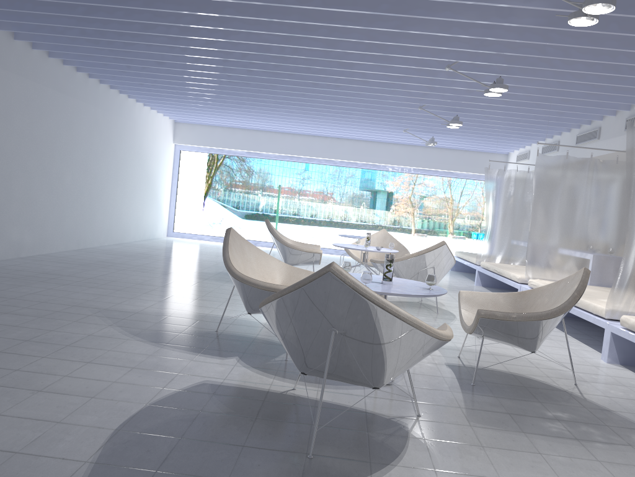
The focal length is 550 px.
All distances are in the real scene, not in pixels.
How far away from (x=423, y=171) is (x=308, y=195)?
3.06 m

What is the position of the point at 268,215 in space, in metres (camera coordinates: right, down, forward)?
(-1.21, -0.57, 13.45)

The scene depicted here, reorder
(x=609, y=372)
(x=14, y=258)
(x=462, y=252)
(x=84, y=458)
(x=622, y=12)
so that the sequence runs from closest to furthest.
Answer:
(x=84, y=458) < (x=622, y=12) < (x=609, y=372) < (x=14, y=258) < (x=462, y=252)

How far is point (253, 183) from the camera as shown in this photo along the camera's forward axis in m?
13.4

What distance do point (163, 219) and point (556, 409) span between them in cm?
982

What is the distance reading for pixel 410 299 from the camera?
21.4 feet

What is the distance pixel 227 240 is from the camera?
3.78 metres

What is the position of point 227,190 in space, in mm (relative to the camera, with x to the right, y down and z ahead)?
(-2212, -1163, 13481)

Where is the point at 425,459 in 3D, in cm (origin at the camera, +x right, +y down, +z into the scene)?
(43, 89, 221)

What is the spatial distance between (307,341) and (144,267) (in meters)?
4.99

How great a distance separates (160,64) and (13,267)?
2.88m

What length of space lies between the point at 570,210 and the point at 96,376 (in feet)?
18.2

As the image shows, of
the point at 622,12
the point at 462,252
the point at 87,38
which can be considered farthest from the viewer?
the point at 462,252

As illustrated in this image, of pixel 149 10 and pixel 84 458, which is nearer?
pixel 84 458

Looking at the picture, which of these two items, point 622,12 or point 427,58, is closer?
point 622,12

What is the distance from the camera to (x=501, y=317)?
3.15 meters

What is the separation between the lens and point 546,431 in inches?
105

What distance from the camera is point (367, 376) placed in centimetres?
234

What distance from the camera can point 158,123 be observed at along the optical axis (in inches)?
422

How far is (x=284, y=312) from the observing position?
233 cm

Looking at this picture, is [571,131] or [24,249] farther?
[571,131]

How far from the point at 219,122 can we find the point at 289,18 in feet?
22.9

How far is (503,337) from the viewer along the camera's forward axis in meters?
3.31
